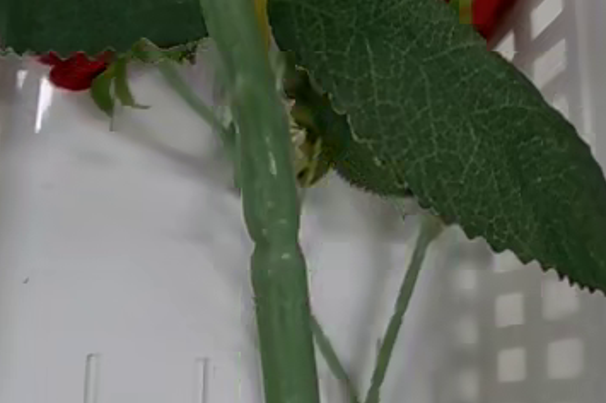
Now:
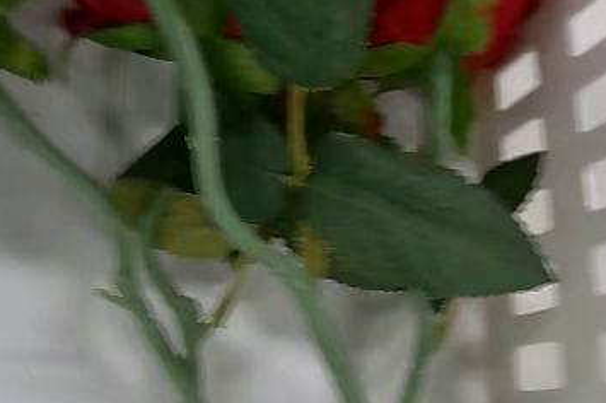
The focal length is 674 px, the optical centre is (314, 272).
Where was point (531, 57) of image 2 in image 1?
[512, 35]
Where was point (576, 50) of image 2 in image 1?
[536, 31]
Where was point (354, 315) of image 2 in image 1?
[382, 216]
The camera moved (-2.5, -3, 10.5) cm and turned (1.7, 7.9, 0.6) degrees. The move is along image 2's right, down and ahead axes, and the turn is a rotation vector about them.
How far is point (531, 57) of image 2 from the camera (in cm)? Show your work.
In image 1: (512, 35)
Lens distortion: small
With the camera's turn undone = (512, 35) rotated by (-1.7, -7.9, -0.6) degrees = (411, 62)
Disparity in x = 411 − 531 = -120 px
Pixels from centre = 411 − 314 = 97 px
Depth = (focal length × move right − pixels from centre × move ahead) ÷ disparity = (674 × (-2.5) − 97 × 10.5) ÷ (-120) = (-1685 − 1018.5) ÷ (-120) = -2703.5 ÷ (-120) = 22.5 cm
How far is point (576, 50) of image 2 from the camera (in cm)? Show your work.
In image 1: (536, 31)
Lens distortion: small
With the camera's turn undone = (536, 31) rotated by (-1.7, -7.9, -0.6) degrees = (433, 59)
Disparity in x = 433 − 576 = -143 px
Pixels from centre = 433 − 314 = 119 px
Depth = (focal length × move right − pixels from centre × move ahead) ÷ disparity = (674 × (-2.5) − 119 × 10.5) ÷ (-143) = (-1685 − 1249.5) ÷ (-143) = -2934.5 ÷ (-143) = 20.5 cm
